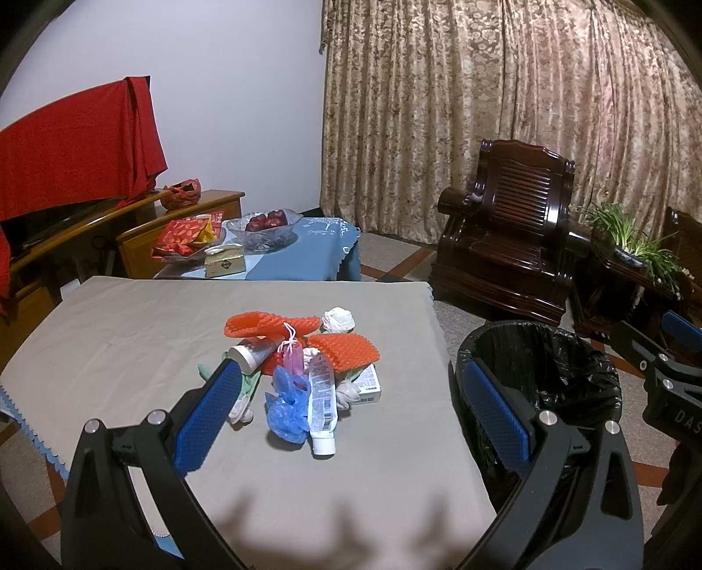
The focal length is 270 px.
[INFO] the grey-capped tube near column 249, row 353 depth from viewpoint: 0.371 meters.
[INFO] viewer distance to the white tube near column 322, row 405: 0.320 meters.
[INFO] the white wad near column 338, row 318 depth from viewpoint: 0.491 meters.
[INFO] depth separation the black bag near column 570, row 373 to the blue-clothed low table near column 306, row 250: 0.454 meters.
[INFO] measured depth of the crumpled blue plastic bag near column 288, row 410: 0.289 meters.
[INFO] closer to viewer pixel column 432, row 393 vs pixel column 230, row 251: Pixel column 432, row 393.
